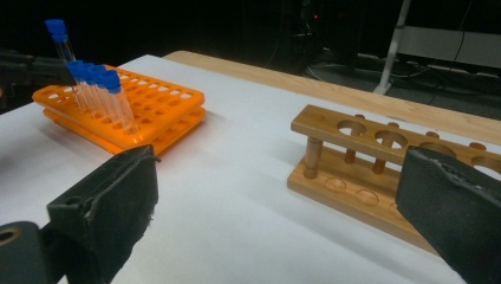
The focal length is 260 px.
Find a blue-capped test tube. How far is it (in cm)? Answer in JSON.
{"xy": [110, 78], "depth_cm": 23.9}
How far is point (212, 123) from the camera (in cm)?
37.3
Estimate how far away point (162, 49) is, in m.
1.45
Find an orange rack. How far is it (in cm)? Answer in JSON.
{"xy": [166, 103], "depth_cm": 33.2}
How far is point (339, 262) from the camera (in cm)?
20.8
